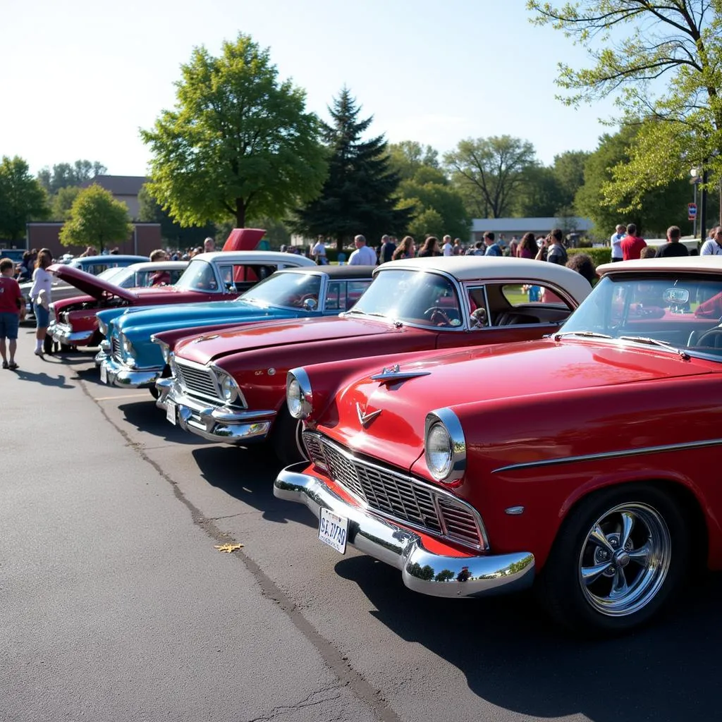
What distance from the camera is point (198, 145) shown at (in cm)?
2989

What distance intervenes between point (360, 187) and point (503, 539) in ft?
168

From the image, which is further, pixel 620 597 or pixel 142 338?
pixel 142 338

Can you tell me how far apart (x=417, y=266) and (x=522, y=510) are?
4092 millimetres

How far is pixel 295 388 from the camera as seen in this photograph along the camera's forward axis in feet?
16.0

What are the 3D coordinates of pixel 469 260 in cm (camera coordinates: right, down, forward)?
(96, -89, 725)

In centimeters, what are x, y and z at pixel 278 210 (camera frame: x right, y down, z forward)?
(-314, -575, 3125)

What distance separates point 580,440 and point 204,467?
14.1 ft

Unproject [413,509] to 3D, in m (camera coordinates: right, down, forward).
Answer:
(0.24, 0.69, 3.79)

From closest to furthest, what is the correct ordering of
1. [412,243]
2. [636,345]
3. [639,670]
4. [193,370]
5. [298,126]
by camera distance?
[639,670]
[636,345]
[193,370]
[412,243]
[298,126]

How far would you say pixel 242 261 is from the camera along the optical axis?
11.3 metres

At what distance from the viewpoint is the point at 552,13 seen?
67.5 ft

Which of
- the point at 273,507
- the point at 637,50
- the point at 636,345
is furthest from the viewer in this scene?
the point at 637,50

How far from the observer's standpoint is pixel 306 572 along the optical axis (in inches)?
182

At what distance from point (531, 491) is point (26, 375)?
35.8 ft

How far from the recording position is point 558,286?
24.4ft

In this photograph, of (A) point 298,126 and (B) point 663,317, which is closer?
(B) point 663,317

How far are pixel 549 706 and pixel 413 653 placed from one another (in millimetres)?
692

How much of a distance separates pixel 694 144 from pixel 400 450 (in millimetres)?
17155

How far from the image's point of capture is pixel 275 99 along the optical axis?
30859 millimetres

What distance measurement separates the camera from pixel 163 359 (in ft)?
28.9

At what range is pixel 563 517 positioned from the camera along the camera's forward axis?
3.47 m
